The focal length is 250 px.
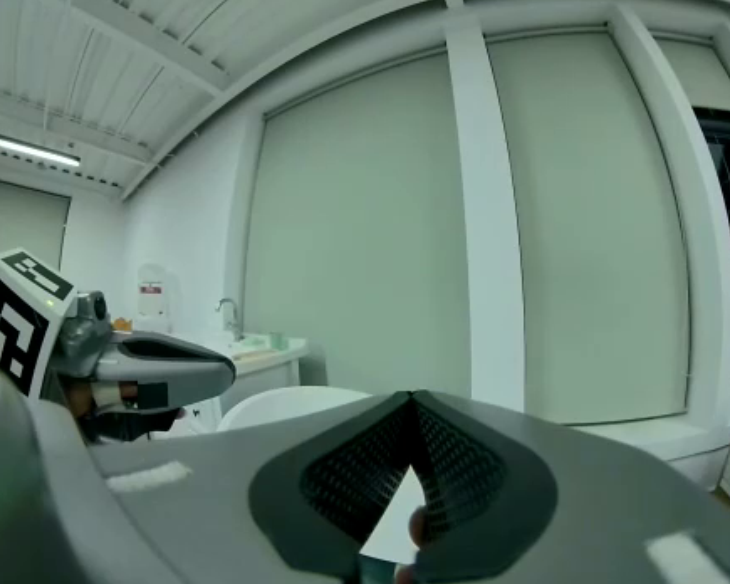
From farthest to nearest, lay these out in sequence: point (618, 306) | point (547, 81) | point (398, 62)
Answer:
1. point (398, 62)
2. point (547, 81)
3. point (618, 306)

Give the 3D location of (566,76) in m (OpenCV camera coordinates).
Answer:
(0.938, -1.066, 0.732)

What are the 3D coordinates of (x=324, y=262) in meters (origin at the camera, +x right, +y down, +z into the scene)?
(-0.223, -0.160, 1.404)

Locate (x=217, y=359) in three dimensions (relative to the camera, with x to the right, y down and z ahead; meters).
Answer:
(-0.116, 0.053, 0.190)

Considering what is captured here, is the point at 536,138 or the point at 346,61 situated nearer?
the point at 536,138

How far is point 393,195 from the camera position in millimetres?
1205

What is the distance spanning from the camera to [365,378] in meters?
1.267

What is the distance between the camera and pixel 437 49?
1.055 metres

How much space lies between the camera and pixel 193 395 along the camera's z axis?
17.1cm

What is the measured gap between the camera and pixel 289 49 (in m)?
1.237

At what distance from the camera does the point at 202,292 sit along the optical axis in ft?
5.788

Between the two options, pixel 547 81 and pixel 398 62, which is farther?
pixel 398 62

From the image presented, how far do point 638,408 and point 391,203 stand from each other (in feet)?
4.827

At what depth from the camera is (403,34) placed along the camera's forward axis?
1.013 m

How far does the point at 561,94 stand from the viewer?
75.9 cm

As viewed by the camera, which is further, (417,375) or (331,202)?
(331,202)

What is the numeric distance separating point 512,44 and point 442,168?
0.894m

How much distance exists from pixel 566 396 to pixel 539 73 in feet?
5.109

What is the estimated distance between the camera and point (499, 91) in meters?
0.918

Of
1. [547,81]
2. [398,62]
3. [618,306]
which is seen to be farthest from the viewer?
[398,62]

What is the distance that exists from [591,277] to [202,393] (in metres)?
1.163

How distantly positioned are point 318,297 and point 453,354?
0.781m

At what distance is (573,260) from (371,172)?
42.14 inches
